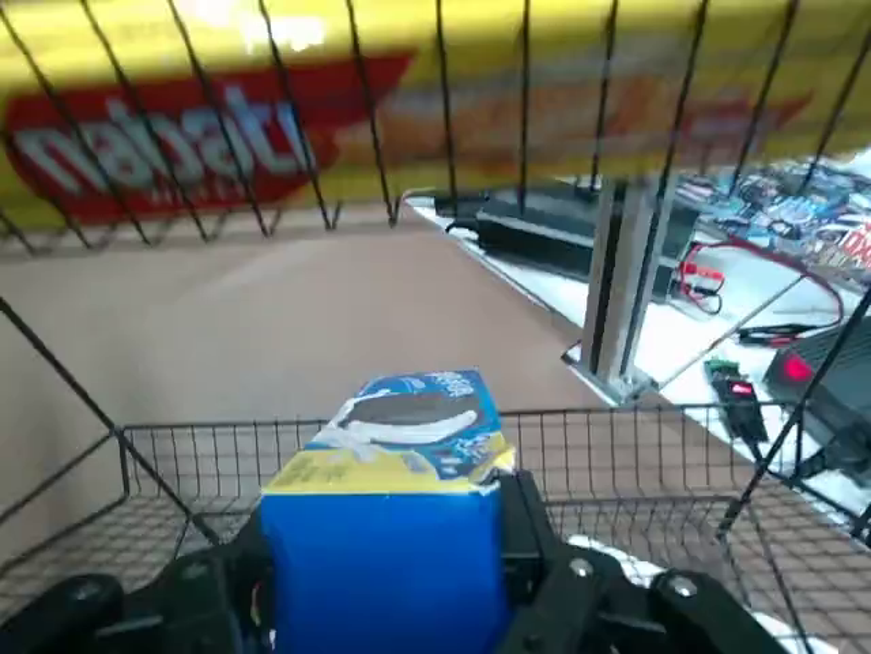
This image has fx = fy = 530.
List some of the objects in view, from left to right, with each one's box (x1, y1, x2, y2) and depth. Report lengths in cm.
- black wire basket: [0, 405, 871, 651], 43.6 cm
- black wire basket: [0, 0, 871, 258], 9.6 cm
- black electronic device: [436, 183, 698, 301], 62.2 cm
- black electronic device: [704, 358, 768, 461], 48.2 cm
- black electronic device: [765, 317, 871, 486], 42.4 cm

